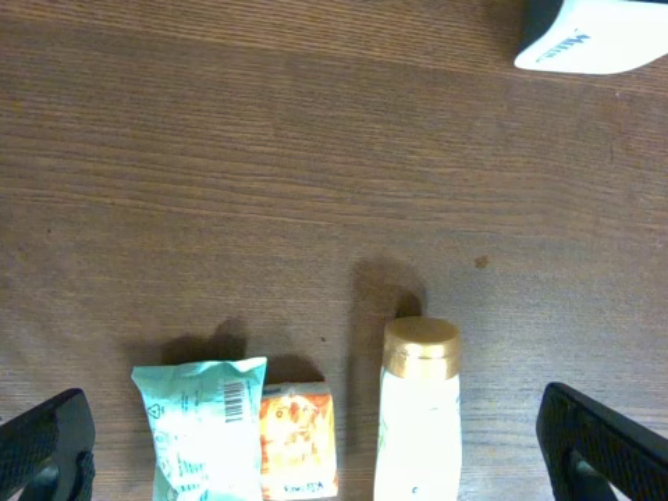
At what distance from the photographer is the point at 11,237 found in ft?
0.873

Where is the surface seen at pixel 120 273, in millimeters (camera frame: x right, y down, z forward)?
(-135, 15, 280)

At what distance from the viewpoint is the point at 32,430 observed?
0.073 metres

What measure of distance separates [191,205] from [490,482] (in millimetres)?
306

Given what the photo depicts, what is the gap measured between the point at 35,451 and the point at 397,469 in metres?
0.245

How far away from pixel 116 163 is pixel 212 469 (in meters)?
0.197

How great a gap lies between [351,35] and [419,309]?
0.187 meters

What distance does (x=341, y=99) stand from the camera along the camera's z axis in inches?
11.36

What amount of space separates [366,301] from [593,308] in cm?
17.7

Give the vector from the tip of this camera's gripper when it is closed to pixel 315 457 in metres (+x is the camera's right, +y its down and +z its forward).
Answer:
(-0.009, 0.101, 0.198)

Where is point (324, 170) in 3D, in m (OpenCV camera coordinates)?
(-0.006, -0.052, 0.294)

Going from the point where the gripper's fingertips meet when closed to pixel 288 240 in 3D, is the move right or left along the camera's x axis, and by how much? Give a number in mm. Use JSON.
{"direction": "left", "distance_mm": 26}

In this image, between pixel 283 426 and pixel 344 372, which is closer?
pixel 283 426

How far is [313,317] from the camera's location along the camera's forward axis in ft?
1.009

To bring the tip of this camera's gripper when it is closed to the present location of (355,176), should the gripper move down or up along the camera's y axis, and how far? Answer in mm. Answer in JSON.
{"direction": "up", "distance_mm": 83}

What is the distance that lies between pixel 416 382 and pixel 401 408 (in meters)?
0.021

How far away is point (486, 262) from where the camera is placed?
1.062 ft

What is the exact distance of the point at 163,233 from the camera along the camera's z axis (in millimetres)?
282

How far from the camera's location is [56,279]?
0.274m

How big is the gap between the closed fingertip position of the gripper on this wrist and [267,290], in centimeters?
20.8

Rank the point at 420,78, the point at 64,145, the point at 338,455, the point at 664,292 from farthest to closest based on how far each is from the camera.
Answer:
1. the point at 664,292
2. the point at 338,455
3. the point at 420,78
4. the point at 64,145

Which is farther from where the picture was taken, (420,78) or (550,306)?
(550,306)

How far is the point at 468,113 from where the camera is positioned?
305 mm

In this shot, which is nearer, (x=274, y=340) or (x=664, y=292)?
(x=274, y=340)

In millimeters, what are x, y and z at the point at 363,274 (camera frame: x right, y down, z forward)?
(20, 17, 309)

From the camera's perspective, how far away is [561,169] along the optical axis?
0.323m

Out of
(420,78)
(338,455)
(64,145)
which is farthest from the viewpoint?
(338,455)
